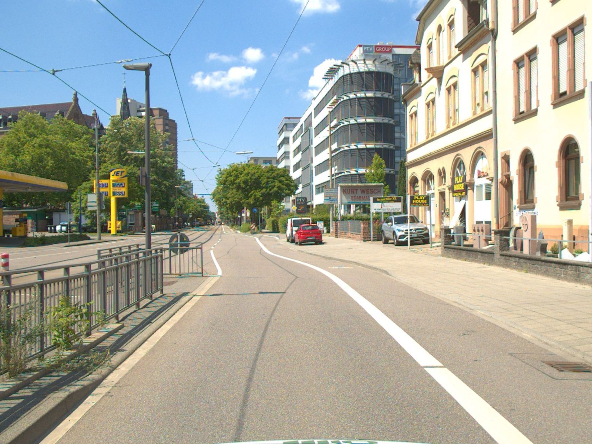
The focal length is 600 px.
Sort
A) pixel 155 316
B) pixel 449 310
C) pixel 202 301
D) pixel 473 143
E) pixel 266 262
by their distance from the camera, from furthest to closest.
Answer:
pixel 473 143 > pixel 266 262 > pixel 202 301 > pixel 449 310 > pixel 155 316

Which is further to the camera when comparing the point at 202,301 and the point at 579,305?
the point at 202,301

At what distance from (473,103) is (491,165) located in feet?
12.2

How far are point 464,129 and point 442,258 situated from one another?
9.64 metres

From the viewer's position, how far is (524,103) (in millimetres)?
22676

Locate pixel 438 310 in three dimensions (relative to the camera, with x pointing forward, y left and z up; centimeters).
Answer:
(1035, -247, -146)

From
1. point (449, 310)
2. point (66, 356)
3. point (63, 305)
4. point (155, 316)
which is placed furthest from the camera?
point (449, 310)

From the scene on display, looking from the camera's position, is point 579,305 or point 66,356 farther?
point 579,305

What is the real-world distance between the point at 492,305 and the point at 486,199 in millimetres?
17573

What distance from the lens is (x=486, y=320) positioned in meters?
9.41

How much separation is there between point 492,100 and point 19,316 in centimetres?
2384

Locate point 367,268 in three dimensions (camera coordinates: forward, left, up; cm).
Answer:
(2104, -251, -155)

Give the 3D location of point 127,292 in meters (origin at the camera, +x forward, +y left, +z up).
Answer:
(9.79, 2.75, -1.09)

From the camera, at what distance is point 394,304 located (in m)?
11.2

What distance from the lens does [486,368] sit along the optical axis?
246 inches

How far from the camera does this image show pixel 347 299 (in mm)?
11942

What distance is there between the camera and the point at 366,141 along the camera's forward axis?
76045 millimetres

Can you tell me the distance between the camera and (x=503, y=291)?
12.6 m

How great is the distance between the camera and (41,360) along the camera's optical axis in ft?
18.9

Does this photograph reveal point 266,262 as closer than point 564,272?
No

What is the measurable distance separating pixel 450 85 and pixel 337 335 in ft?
83.9

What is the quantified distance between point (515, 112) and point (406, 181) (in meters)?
17.6

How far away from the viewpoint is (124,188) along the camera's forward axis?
74903mm
